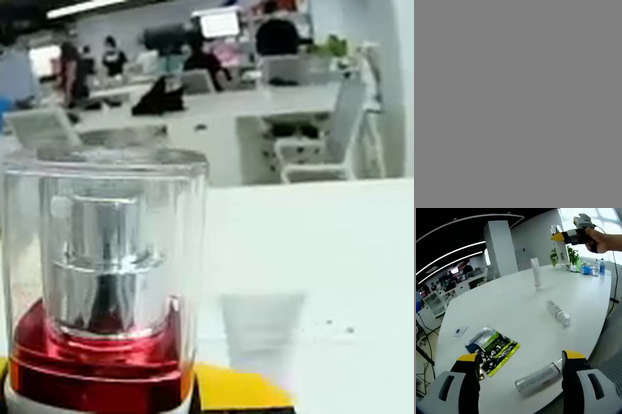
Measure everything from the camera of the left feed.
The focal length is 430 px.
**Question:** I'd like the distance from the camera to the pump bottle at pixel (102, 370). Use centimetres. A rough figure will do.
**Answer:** 8

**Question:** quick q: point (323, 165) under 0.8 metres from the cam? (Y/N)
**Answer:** N

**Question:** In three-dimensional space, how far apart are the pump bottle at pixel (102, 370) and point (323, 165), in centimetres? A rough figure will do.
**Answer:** 181

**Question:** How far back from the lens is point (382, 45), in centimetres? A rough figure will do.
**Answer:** 268

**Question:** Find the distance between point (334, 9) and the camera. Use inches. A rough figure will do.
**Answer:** 183

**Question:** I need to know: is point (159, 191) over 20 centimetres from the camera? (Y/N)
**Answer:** N

